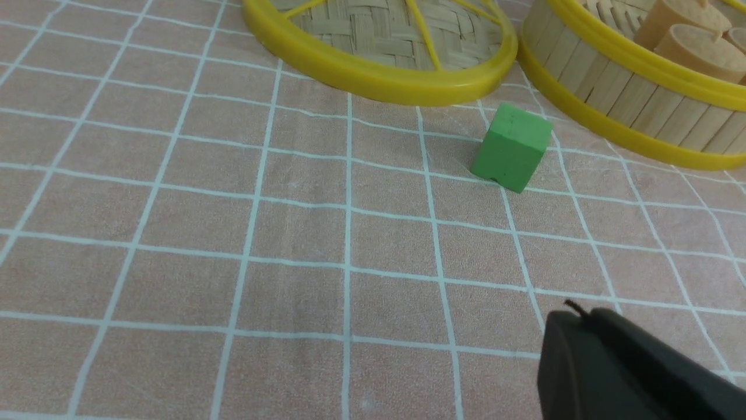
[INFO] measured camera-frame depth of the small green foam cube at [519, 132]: 31.9 cm
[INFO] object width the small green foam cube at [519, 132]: 3.6 cm
